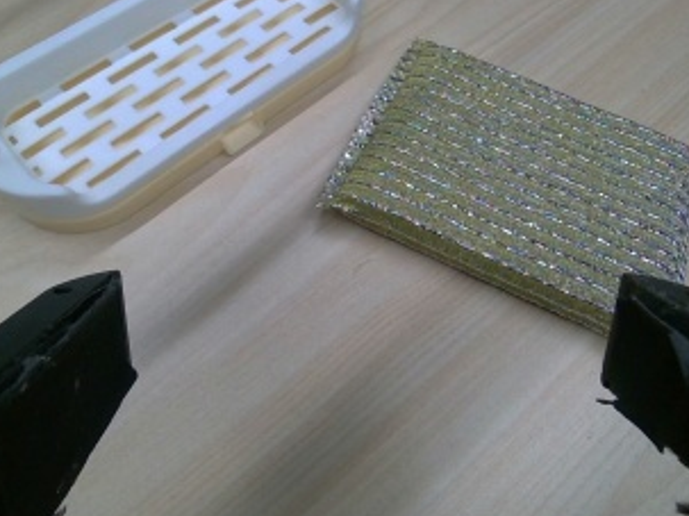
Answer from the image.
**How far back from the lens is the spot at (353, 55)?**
About 21.8 centimetres

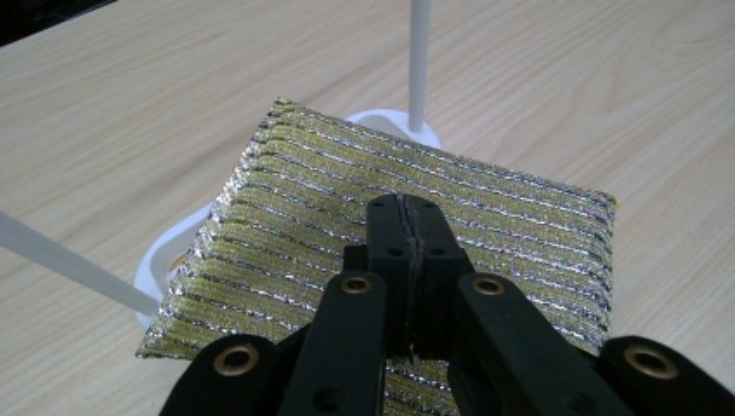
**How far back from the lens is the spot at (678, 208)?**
About 19.9 centimetres

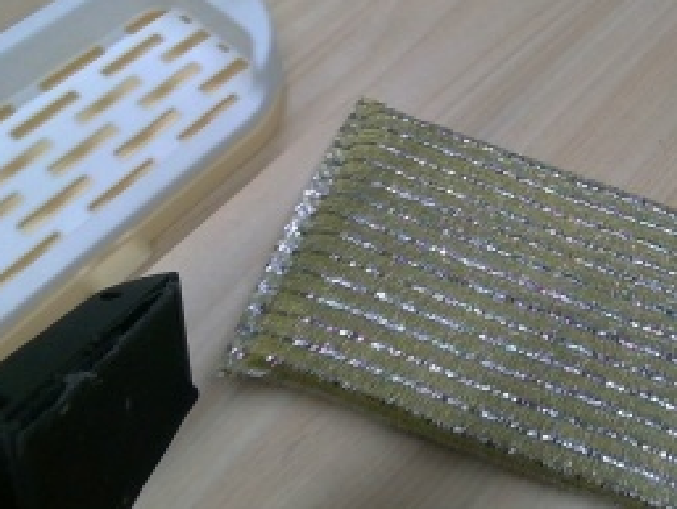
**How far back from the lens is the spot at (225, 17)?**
About 18.1 centimetres

